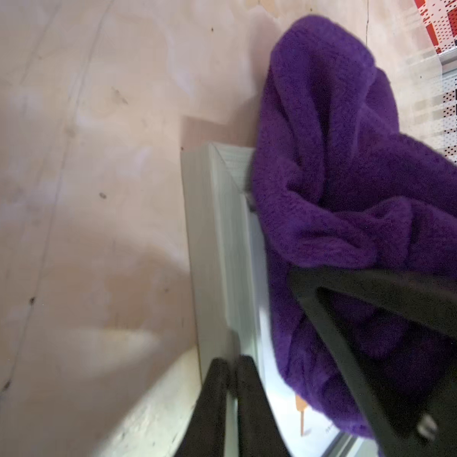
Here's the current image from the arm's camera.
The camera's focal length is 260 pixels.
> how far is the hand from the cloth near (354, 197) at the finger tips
84 mm
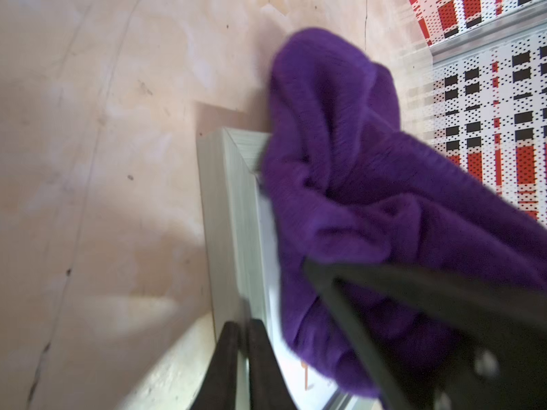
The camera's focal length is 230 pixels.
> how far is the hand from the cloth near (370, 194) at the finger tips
81 mm
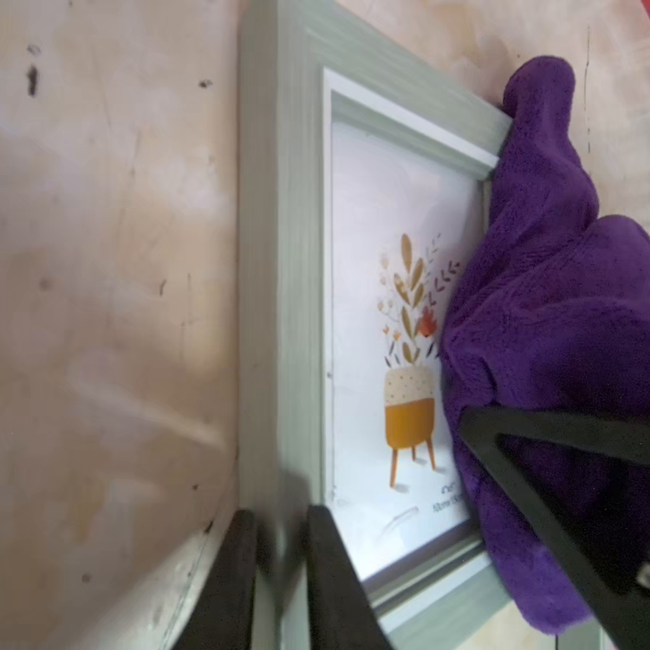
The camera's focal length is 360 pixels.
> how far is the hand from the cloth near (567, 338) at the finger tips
104 mm
